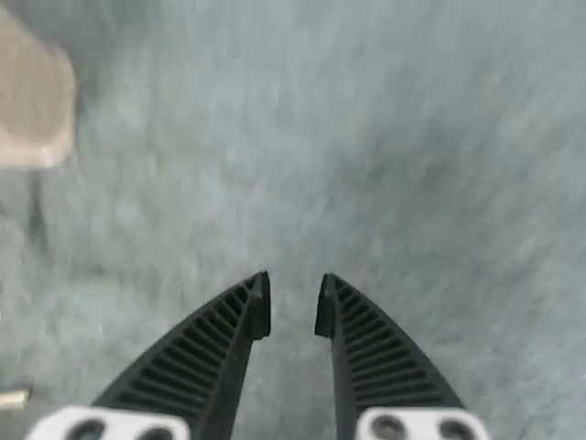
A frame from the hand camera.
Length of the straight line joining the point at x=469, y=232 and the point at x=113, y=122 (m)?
0.229 meters
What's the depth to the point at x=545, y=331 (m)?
It's 0.247 meters away.
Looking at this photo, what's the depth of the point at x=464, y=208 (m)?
0.252 meters.
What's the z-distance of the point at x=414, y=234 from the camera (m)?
The depth is 0.250 meters.
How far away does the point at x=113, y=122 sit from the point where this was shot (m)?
About 0.258 meters.
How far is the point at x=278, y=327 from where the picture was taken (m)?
I'd estimate 0.244 meters.
